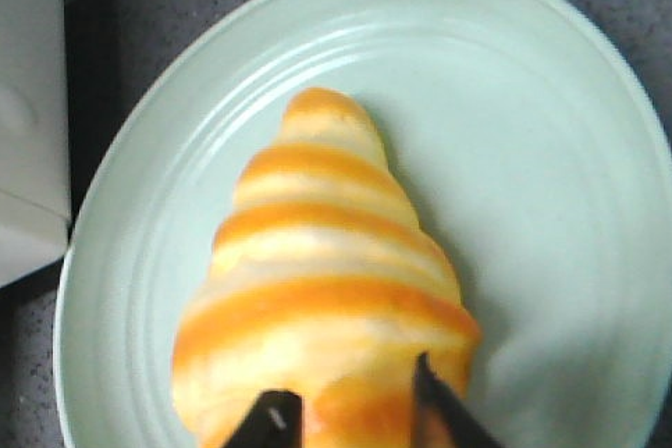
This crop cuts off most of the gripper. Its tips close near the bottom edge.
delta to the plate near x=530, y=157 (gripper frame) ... Right: 0.051 metres, up: 0.026 metres, forward: 0.096 metres
